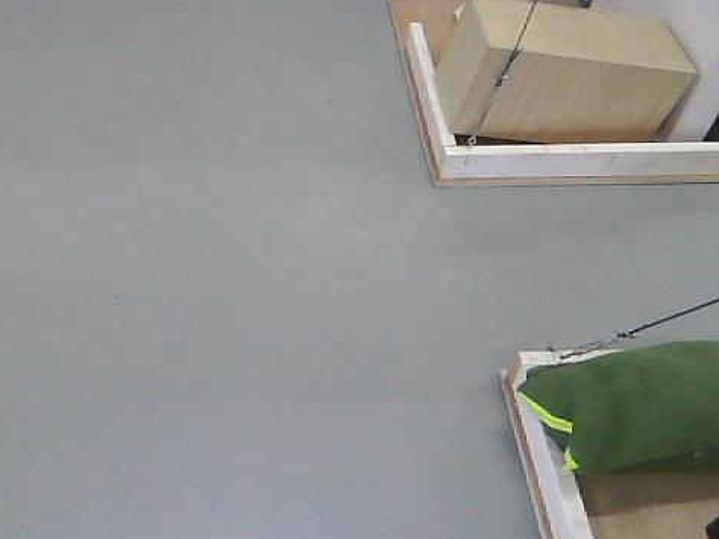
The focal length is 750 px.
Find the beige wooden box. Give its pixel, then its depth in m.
(507, 64), 1.664 m
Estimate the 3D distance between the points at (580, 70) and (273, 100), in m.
0.771
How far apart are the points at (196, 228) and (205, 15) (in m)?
0.878
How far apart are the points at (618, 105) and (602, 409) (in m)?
0.848
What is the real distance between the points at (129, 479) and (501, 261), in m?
0.914
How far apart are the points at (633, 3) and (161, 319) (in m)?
1.441
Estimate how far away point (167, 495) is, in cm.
131.9
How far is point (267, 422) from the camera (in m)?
1.407
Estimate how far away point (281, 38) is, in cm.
221.7
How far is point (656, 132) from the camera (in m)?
1.786
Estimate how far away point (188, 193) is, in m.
1.789
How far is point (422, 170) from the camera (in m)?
1.828
